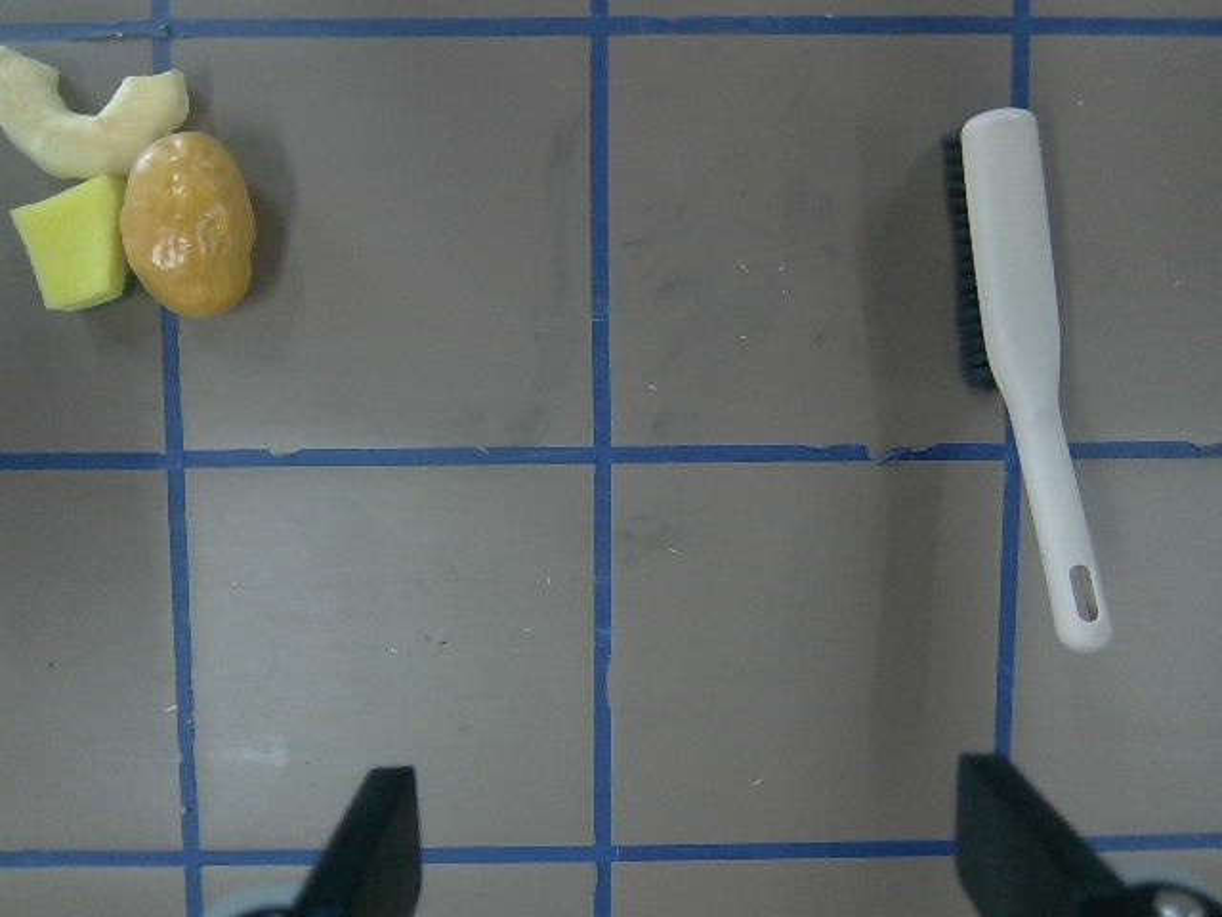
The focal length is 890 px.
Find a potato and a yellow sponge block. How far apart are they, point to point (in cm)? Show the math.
Potato: pixel (188, 218), depth ≈ 44.8 cm
Yellow sponge block: pixel (69, 230), depth ≈ 47.3 cm
Gap across the image ≈ 7.6 cm
Depth gap = 47.3 - 44.8 = 2.5 cm
Total distance = sqrt(gap across the image^2 + depth gap^2) = sqrt(7.6^2 + 2.5^2) = 8.0 cm
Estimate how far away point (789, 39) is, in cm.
48.9
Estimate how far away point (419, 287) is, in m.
0.500
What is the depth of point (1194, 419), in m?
0.512
